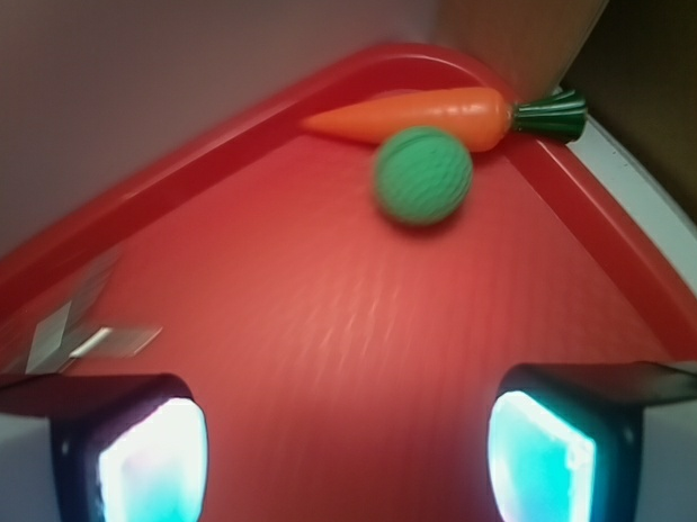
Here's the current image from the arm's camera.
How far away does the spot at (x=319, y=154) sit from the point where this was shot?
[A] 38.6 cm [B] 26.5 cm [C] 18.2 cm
[C]
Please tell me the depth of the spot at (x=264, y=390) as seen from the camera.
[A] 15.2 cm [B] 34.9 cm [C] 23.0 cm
[A]
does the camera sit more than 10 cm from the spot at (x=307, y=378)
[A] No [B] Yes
[B]
